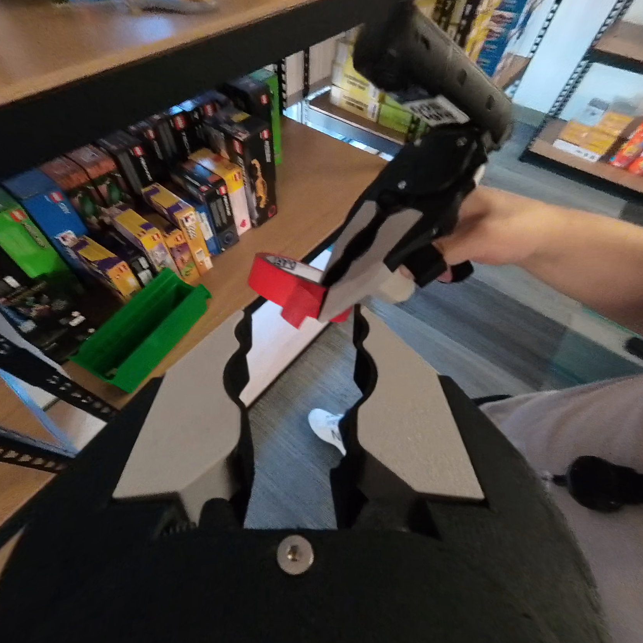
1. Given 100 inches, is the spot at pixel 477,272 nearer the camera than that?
yes
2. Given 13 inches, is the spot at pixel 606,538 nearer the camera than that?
yes
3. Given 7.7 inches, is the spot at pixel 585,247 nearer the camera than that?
no
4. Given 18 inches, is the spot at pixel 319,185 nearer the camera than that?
no
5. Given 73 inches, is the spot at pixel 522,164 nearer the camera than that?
no
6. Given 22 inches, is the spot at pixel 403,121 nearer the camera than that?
no
